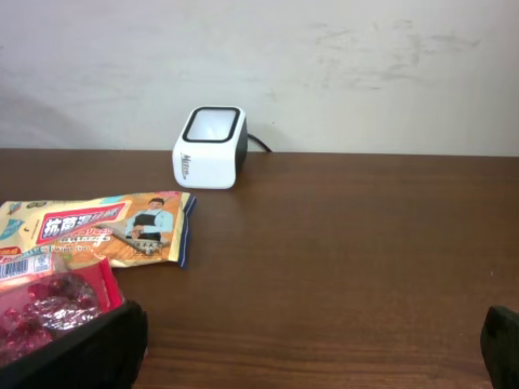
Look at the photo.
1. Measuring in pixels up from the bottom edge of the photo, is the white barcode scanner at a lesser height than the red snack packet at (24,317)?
no
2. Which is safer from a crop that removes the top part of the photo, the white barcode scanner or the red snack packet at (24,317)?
the red snack packet
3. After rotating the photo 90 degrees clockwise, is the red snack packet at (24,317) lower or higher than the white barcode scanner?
higher
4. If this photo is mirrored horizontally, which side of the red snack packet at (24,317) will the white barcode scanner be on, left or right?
left
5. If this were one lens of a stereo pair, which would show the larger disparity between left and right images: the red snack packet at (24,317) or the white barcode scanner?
the red snack packet
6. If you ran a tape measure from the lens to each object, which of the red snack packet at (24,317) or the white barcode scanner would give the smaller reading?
the red snack packet
